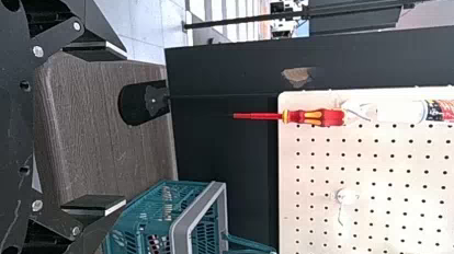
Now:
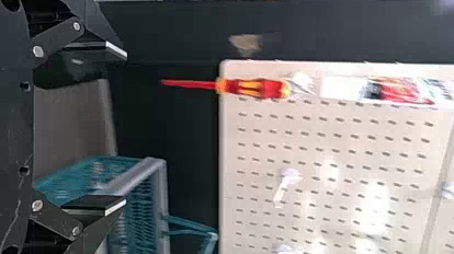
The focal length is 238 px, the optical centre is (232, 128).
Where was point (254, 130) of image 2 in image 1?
[310, 154]
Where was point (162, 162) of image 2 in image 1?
[224, 185]
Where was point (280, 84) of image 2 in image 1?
[341, 114]
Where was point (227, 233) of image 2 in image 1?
[286, 253]
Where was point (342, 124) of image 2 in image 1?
[397, 145]
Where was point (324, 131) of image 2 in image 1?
[378, 153]
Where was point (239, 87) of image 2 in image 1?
[301, 116]
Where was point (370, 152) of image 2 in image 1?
[427, 171]
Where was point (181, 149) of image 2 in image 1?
[238, 172]
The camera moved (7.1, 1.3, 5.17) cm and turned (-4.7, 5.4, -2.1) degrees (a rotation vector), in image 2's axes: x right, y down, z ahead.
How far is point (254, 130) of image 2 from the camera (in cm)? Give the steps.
Match in image 1: (310, 154)
Lens distortion: small
Corrected for the turn = (310, 154) rotated by (4.7, -5.4, 2.1) degrees = (285, 136)
Shift in x = 285 - 254 = 31 px
Pixels from centre = 285 - 232 = 53 px
Depth = (focal length * move right - pixels from centre * move ahead) / shift = (238 * 7.1 - 53 * 5.17) / 31 = (1689.8 - 274.01) / 31 = 1415.79 / 31 = 45.7 cm
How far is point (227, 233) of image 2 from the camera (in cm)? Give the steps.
Match in image 1: (286, 253)
Lens distortion: small
Corrected for the turn = (286, 253) rotated by (4.7, -5.4, 2.1) degrees = (257, 229)
Shift in x = 257 - 227 = 30 px
Pixels from centre = 257 - 232 = 25 px
Depth = (focal length * move right - pixels from centre * move ahead) / shift = (238 * 7.1 - 25 * 5.17) / 30 = (1689.8 - 129.25) / 30 = 1560.55 / 30 = 52.0 cm
